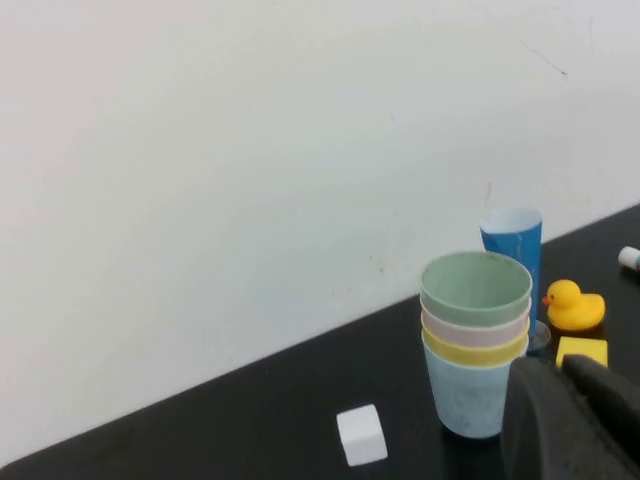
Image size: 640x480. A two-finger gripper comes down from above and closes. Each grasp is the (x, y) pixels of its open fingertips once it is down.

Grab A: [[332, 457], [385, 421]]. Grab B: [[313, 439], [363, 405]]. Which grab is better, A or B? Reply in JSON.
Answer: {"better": "A", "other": "slips"}

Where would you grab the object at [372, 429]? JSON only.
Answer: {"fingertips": [[330, 449], [395, 432]]}

